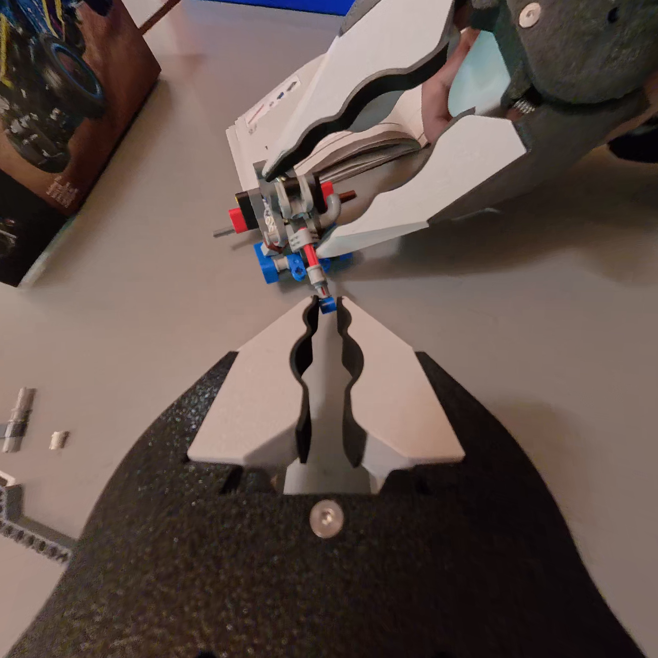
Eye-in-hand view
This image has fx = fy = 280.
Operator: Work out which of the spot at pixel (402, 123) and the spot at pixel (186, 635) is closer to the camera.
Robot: The spot at pixel (186, 635) is the nearer one.
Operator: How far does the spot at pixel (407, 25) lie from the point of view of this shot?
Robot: I'd estimate 0.101 meters.
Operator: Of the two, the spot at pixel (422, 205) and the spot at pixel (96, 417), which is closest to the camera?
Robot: That's the spot at pixel (422, 205).
